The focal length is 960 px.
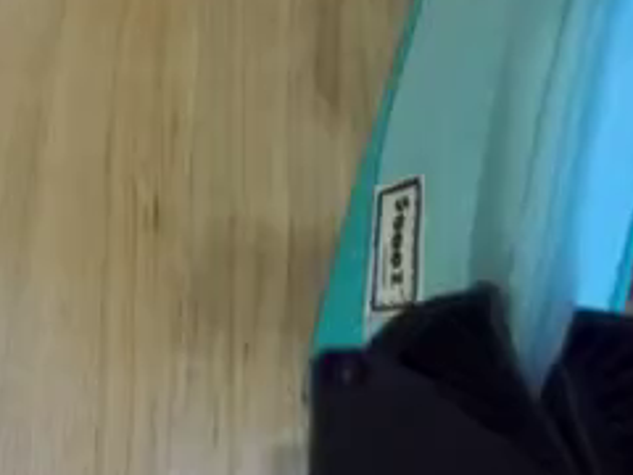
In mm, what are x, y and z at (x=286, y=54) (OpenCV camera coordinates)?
(-10, -59, 309)

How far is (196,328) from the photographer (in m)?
0.277

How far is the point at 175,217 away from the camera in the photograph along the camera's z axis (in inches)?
11.37

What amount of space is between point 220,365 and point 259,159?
0.214ft

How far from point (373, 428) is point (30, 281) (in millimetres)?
179

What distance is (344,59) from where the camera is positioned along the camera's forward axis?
12.13 inches

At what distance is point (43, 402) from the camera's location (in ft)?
0.884

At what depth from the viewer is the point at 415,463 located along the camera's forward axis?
0.123m

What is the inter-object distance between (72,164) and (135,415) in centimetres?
8.1

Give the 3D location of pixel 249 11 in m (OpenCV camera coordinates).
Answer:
(-0.022, -0.074, 0.315)

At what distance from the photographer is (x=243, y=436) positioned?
0.871 ft

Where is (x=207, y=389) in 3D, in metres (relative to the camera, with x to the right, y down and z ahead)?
(-0.031, 0.043, 0.270)

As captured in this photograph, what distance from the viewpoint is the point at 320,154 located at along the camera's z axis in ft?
0.972

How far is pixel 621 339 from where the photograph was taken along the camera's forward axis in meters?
0.160

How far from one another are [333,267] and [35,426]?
0.094m

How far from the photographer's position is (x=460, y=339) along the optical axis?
15.8 cm
